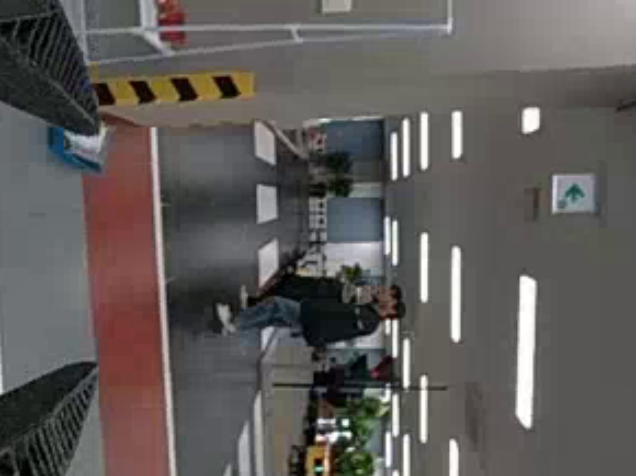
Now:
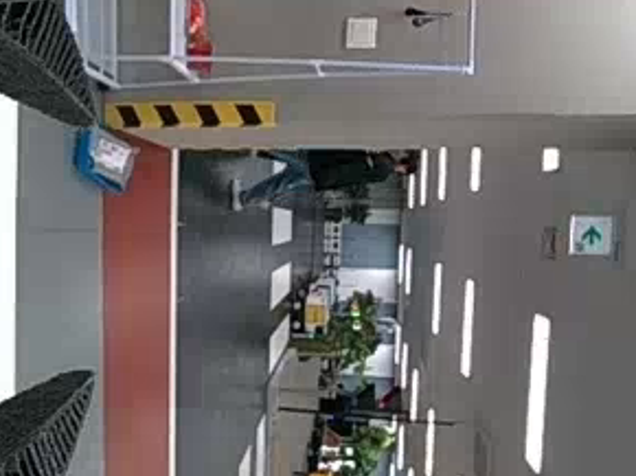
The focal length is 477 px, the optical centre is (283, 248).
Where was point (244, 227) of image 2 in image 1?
[229, 205]
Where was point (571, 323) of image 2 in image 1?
[556, 281]
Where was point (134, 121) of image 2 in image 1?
[109, 99]
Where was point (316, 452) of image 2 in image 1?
[313, 425]
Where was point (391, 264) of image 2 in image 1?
[377, 237]
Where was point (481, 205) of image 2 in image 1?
[464, 170]
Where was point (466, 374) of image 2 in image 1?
[456, 339]
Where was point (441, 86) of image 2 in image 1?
[421, 47]
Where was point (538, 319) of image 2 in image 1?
[524, 280]
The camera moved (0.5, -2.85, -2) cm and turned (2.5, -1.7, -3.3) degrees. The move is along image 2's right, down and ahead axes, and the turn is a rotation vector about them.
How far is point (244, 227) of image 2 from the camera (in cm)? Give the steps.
Match in image 1: (229, 205)
Lens distortion: small
Corrected for the turn = (229, 205) rotated by (-2.5, 1.7, 3.3) degrees = (245, 223)
Shift in y = 223 - 227 = -4 px, too small to triangulate
Depth ≈ 520.8 cm
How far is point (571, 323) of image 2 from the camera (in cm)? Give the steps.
Match in image 1: (556, 281)
Lens distortion: small
Corrected for the turn = (556, 281) rotated by (-2.5, 1.7, 3.3) degrees = (573, 319)
Shift in y = 319 - 323 = -4 px, too small to triangulate
Depth ≈ 338.1 cm
